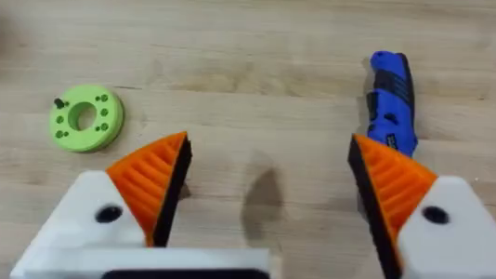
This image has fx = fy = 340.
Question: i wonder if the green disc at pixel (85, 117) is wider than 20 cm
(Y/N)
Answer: N.

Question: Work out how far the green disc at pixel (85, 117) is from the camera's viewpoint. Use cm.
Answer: The camera is 44.7 cm from the green disc at pixel (85, 117).

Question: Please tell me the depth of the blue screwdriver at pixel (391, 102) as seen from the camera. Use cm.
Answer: 39.3 cm.

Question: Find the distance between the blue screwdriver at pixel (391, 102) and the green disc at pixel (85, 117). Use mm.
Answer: Best guess: 386 mm.

